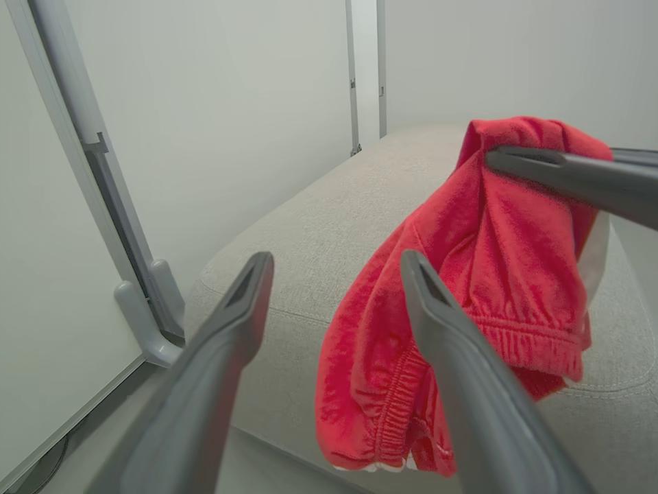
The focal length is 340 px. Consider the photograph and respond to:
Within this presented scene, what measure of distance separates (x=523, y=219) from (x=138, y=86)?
68.5 centimetres

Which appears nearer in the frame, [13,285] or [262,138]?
[13,285]

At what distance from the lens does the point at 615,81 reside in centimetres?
86.8

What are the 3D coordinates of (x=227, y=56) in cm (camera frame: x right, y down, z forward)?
(-23.1, -43.5, 75.8)

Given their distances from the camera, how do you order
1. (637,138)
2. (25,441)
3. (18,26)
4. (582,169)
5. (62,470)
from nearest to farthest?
1. (582,169)
2. (18,26)
3. (25,441)
4. (62,470)
5. (637,138)

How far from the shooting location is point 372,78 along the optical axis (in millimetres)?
1285

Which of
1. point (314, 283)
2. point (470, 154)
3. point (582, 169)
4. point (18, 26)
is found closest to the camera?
point (582, 169)

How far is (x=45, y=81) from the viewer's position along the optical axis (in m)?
0.479

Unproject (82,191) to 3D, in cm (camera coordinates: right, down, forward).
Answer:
(-40.0, -9.0, 55.3)

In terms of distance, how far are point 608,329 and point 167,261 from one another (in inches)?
28.98

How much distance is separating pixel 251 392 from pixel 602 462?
1.161ft

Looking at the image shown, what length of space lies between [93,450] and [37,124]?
560 mm

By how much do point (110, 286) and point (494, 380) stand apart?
706mm

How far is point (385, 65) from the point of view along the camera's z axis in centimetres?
123.0

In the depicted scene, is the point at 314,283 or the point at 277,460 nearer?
the point at 314,283

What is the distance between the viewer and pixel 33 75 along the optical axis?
0.465 metres

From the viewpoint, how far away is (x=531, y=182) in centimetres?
13.6

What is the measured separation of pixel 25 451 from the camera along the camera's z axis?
52.5 cm

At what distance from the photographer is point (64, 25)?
0.482 meters

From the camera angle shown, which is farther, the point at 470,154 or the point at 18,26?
the point at 18,26

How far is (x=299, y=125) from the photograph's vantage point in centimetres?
106.3

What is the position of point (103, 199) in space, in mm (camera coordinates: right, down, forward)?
(-391, -83, 592)

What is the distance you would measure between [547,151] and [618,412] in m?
0.237
